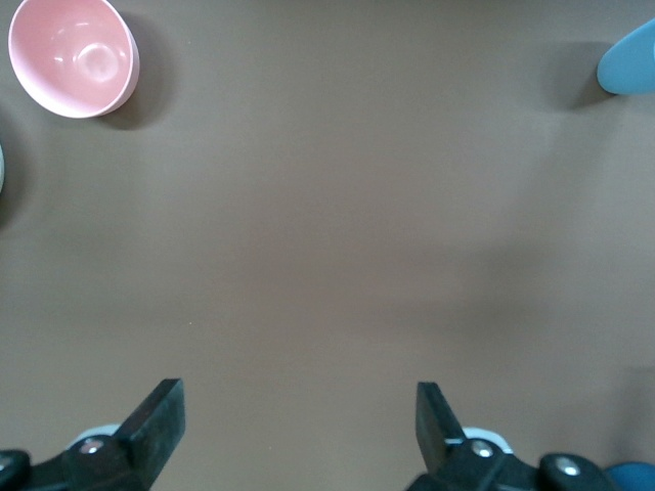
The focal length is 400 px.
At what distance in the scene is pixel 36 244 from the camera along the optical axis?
0.53 m

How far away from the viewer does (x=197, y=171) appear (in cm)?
50.3

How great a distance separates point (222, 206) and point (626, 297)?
0.55m

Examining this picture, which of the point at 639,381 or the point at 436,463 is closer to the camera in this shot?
the point at 436,463

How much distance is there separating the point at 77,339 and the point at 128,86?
35.5cm

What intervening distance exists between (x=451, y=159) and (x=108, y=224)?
452 mm

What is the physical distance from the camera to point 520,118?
19.01 inches

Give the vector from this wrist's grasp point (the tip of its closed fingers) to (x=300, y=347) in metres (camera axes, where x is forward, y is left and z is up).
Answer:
(0.383, 0.030, -0.078)

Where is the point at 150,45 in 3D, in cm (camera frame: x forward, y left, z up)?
(47.6, 21.7, 24.5)

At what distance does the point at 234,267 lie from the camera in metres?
0.53

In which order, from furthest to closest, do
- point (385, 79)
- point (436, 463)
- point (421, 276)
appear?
point (421, 276)
point (385, 79)
point (436, 463)

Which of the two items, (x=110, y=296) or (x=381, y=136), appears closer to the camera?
(x=381, y=136)

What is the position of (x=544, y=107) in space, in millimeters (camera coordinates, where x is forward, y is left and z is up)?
(480, -263, 170)

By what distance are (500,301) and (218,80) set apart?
46.0cm

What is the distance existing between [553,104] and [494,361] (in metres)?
0.34

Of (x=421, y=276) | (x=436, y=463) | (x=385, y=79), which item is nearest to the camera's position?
(x=436, y=463)

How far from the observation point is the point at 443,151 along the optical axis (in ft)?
1.61

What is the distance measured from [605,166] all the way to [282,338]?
471mm

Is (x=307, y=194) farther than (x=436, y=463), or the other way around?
(x=307, y=194)

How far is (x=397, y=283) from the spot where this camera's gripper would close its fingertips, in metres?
0.38

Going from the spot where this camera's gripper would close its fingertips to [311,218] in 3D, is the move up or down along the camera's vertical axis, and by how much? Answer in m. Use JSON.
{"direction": "up", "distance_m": 0.097}

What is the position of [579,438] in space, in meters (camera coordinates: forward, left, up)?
(0.566, -0.360, -0.276)

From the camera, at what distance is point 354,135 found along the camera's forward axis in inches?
19.29

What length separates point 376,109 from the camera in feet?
1.59

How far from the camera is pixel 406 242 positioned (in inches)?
20.25

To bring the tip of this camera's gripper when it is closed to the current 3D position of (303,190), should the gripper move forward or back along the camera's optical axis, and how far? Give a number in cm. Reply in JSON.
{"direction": "forward", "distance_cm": 33.9}

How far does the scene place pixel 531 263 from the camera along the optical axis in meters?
0.52
